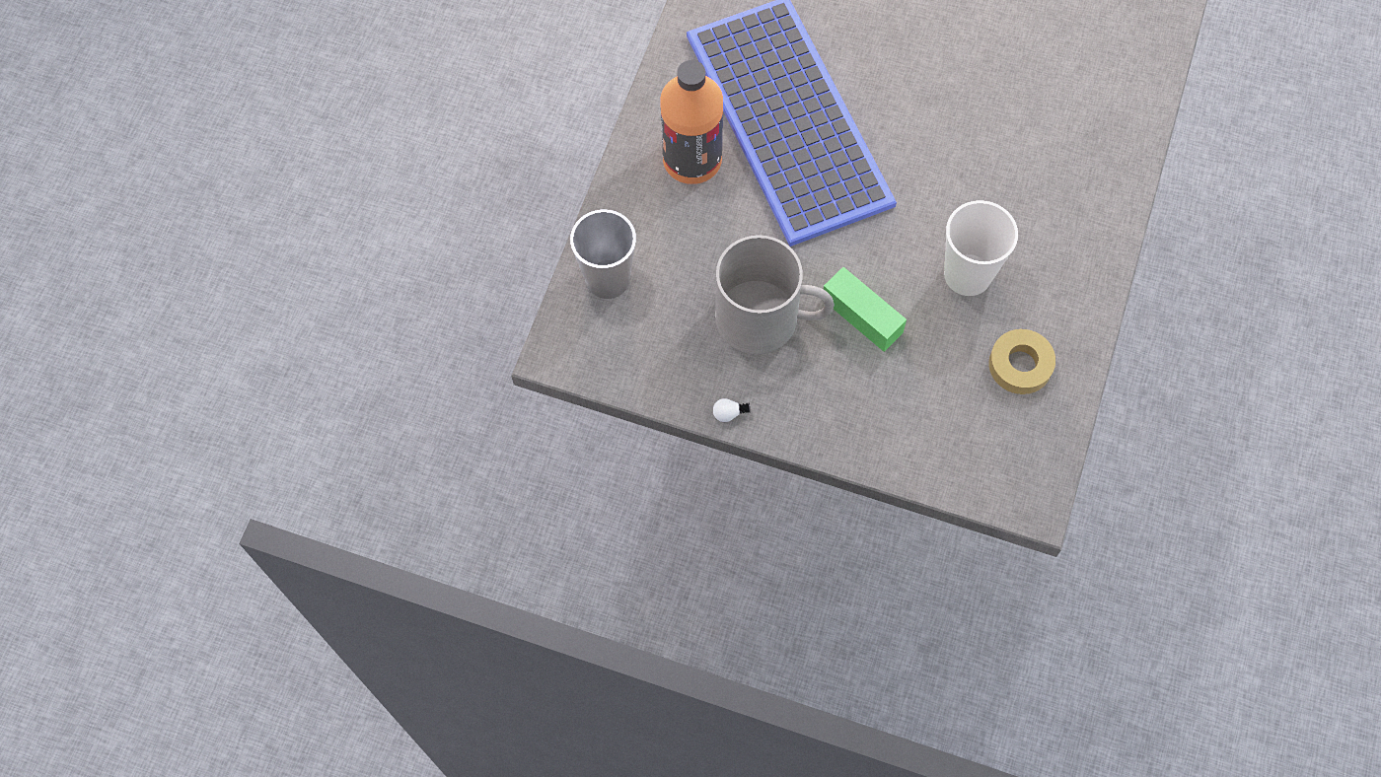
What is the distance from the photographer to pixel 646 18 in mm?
2681

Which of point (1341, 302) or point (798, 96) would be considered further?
point (1341, 302)

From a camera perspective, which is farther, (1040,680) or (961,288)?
(1040,680)

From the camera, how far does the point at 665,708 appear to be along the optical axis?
1212mm

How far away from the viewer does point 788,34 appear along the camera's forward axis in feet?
6.318

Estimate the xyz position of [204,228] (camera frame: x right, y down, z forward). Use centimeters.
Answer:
(-74.9, -24.7, 254.0)

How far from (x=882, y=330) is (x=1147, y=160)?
1.283ft

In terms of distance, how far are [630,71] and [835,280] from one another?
977mm

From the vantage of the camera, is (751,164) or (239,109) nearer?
(751,164)

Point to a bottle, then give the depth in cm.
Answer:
(691, 124), 175.5 cm

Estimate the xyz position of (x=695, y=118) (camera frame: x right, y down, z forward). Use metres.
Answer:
(0.006, -0.287, 1.751)

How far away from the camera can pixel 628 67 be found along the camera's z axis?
104.15 inches

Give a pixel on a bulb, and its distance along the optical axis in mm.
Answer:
[729,409], 1740 mm

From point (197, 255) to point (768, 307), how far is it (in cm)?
111.0

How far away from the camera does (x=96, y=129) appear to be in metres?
2.608

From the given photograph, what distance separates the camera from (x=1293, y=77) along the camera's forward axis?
103.54 inches

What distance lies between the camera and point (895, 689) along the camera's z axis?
7.418ft

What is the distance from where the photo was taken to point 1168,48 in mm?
1934

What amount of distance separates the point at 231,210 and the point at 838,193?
112.8cm
